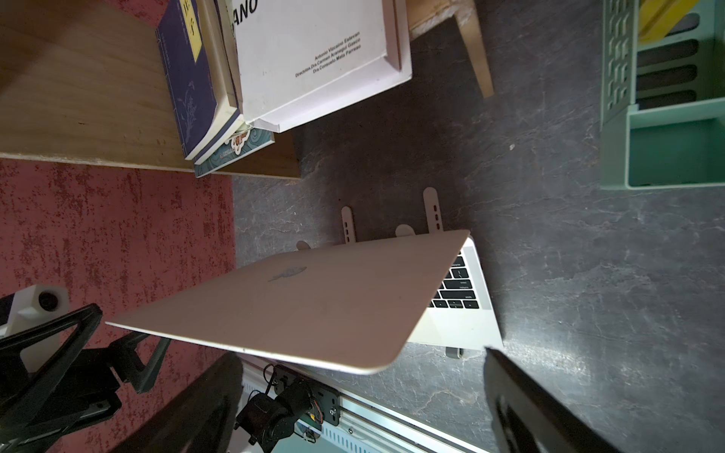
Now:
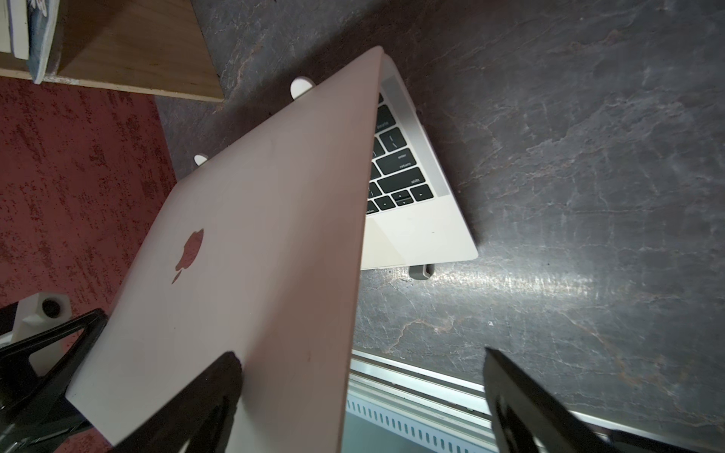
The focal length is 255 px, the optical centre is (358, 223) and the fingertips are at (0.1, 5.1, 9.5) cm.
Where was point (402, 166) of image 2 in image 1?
[461, 287]
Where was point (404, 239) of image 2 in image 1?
[448, 328]
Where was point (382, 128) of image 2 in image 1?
[455, 266]
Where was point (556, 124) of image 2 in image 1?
[566, 268]
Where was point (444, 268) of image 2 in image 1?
[474, 353]
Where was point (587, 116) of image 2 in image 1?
[588, 269]
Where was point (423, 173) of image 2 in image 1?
[475, 294]
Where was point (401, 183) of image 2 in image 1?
[457, 296]
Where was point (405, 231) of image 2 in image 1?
[450, 323]
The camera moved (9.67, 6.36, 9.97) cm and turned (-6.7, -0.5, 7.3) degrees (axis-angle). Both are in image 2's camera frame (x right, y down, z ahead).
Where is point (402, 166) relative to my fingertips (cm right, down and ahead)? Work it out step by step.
In image 1: (461, 287)
Lens distortion: small, but non-square pixels can throw off triangulation
Depth by eye ≈ 21.1 cm
Right of the camera ≈ 3.7 cm
Down from the camera ≈ -4.5 cm
Offset = (right, down, depth) − fingertips = (3.7, -4.5, 21.1) − (0.1, 5.1, 9.5) = (3.6, -9.6, 11.6) cm
Would the fingertips close on that exact spot? no
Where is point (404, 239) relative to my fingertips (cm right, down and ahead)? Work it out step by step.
In image 1: (448, 328)
Lens distortion: small
Corrected for the turn = (448, 328) rotated by (6.7, 0.5, -7.3) degrees = (457, 283)
Shift in x = 457 − 404 = 53 px
Pixels from centre = 457 − 358 = 99 px
Depth = (focal length × move right − pixels from centre × move ahead) / shift = (255 × 9.67 − 99 × 9.97) / 53 = (2465.85 − 987.03) / 53 = 1478.82 / 53 = 27.9 cm
Right of the camera ≈ 5.1 cm
Down from the camera ≈ 1.6 cm
Offset = (right, down, depth) − fingertips = (5.1, 1.6, 27.9) − (0.1, 5.1, 9.5) = (5.0, -3.5, 18.4) cm
Would the fingertips close on that exact spot? no
